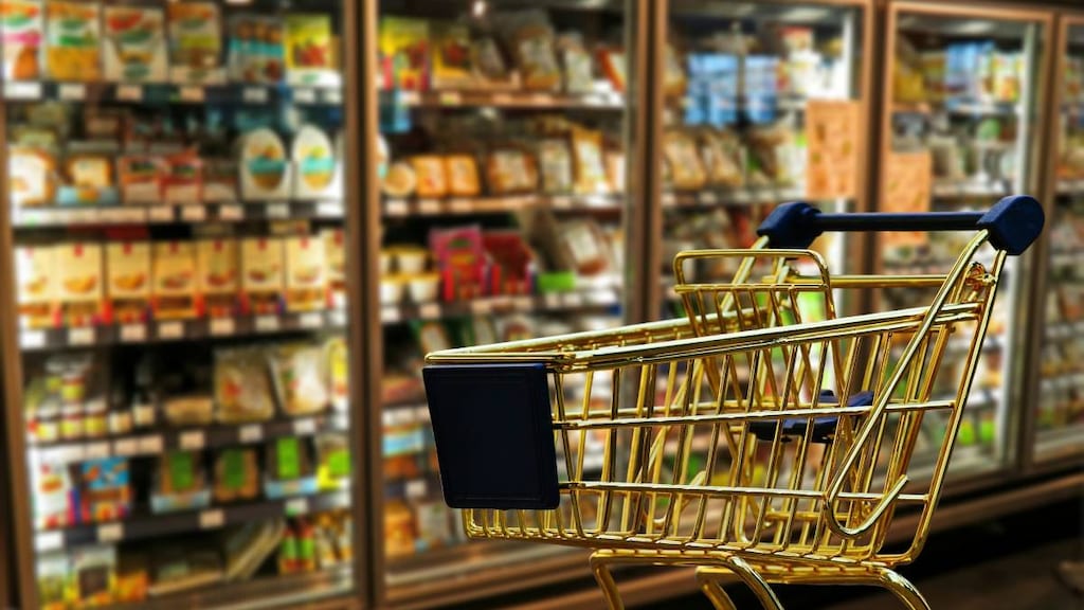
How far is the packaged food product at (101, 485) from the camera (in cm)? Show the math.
Edges: (104, 457), (104, 522)
True size: about 17.0 cm
Size in the image = 522 - 457 = 65 px
Focal length: about 1050 px
Depth = focal length * true size / size in the image = 1050 * 17.0 / 65 = 274.6 cm
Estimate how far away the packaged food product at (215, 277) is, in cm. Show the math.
Edges: (217, 238), (220, 318)
True size: about 21.5 cm
Size in the image = sqrt((220 - 217)^2 + (318 - 238)^2) = 80 px
Depth = focal length * true size / size in the image = 1050 * 21.5 / 80 = 282.2 cm
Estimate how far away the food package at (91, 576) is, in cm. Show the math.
Edges: (94, 546), (94, 607)
True size: about 16.2 cm
Size in the image = 607 - 546 = 61 px
Depth = focal length * true size / size in the image = 1050 * 16.2 / 61 = 278.9 cm
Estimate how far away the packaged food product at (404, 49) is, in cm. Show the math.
Edges: (404, 17), (404, 90)
True size: about 20.8 cm
Size in the image = 90 - 17 = 73 px
Depth = focal length * true size / size in the image = 1050 * 20.8 / 73 = 299.2 cm
